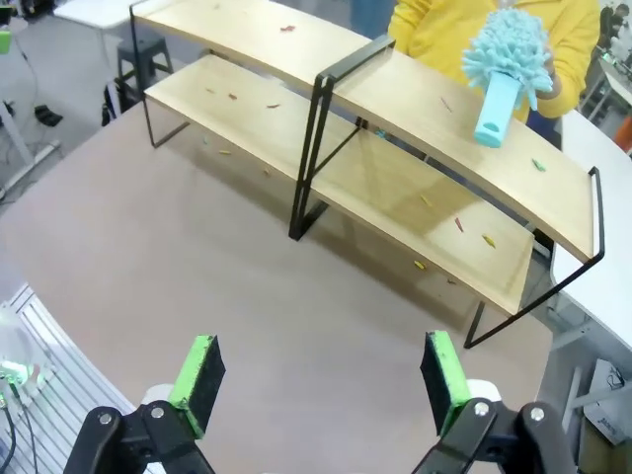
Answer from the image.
sensor-to-spot at column 71, row 168 distance ... 27.6in
measured depth of the spot at column 104, row 20 ... 41.5in
the spot at column 459, row 163 → the spot at column 540, row 138 length ... 8.2in
camera range to the spot at column 459, row 163 ... 15.0in
the spot at column 104, row 20–the spot at column 71, row 168 distance ... 33.8in
range the spot at column 163, row 81 to the spot at column 305, row 365 ... 25.1in
the spot at column 305, row 365 distance to camera ... 22.6in
closer one (the spot at column 540, row 138, the spot at column 511, row 404) ... The spot at column 540, row 138
